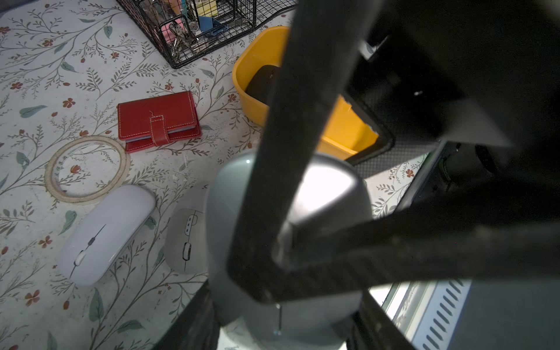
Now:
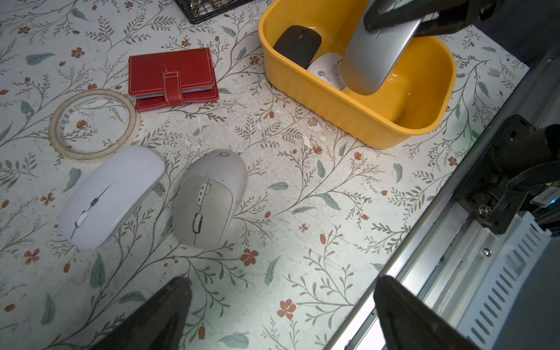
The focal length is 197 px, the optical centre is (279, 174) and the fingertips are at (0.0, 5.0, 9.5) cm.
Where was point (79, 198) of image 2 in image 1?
[76, 239]
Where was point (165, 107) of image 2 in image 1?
[152, 147]
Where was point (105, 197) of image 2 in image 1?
[101, 235]
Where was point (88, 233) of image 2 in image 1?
[87, 271]
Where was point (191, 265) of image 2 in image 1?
[183, 290]
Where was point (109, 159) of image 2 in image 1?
[103, 200]
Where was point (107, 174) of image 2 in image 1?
[102, 213]
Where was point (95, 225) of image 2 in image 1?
[92, 263]
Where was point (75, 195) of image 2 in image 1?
[72, 236]
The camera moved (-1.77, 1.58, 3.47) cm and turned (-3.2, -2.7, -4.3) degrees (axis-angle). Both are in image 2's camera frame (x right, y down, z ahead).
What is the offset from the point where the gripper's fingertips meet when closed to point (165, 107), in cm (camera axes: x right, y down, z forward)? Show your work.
Same point in image 1: (152, 147)
Lens distortion: small, but non-square pixels can throw off triangulation
Estimated depth ≈ 26.0 cm
Right of the camera ≈ -15.2 cm
Down from the camera ≈ -8.3 cm
From the fingertips = (right, down, depth) − fingertips = (-15.2, -8.3, 26.0) − (0.0, 5.0, 9.5) = (-15.2, -13.3, 16.5) cm
Is that point where the fingertips would close? no
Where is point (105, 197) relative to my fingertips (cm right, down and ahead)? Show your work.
Same point in image 1: (101, 235)
Lens distortion: small, but non-square pixels can throw off triangulation
Estimated depth ≈ 19.7 cm
Right of the camera = (x − centre x) × depth / focal length = (105 − 279) × 19.7 / 197 = -17.4 cm
Down from the camera = (y − centre y) × depth / focal length = (197 − 174) × 19.7 / 197 = 2.3 cm
From the fingertips = (right, down, depth) − fingertips = (-17.4, 2.3, 19.7) − (0.0, 5.0, 9.5) = (-17.4, -2.7, 10.2) cm
Is that point where the fingertips would close? no
